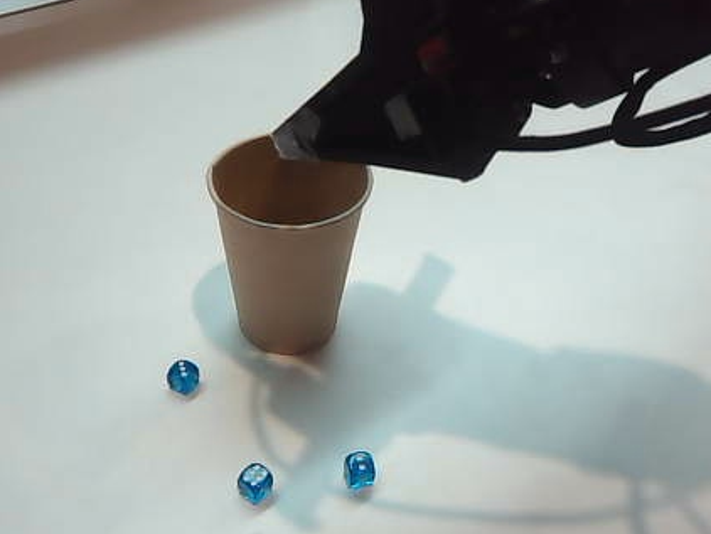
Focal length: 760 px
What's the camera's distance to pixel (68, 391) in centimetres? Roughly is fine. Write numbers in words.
thirty-six centimetres
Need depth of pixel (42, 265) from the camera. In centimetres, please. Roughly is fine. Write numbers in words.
forty-two centimetres
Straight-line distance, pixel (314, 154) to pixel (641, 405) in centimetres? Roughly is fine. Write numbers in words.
twenty-two centimetres
